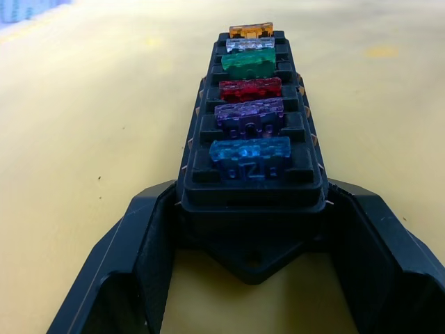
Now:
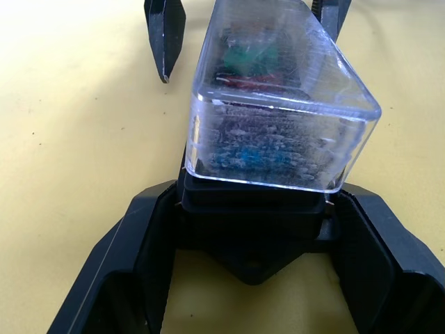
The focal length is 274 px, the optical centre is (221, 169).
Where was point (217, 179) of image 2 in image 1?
moved
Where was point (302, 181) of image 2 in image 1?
moved
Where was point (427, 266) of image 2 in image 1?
on the gripper
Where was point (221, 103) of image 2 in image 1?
moved
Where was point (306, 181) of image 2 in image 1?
moved
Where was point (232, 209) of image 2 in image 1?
moved
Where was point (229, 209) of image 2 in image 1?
moved
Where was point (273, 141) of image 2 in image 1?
moved
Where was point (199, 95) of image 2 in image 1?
moved
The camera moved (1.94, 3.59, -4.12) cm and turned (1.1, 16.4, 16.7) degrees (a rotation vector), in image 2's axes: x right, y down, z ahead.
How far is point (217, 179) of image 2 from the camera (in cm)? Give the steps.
Same point in image 1: it moved, so can't triangulate
Depth by eye ≈ 6.5 cm
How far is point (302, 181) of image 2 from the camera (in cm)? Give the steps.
Same point in image 1: it moved, so can't triangulate
Depth by eye ≈ 6.5 cm
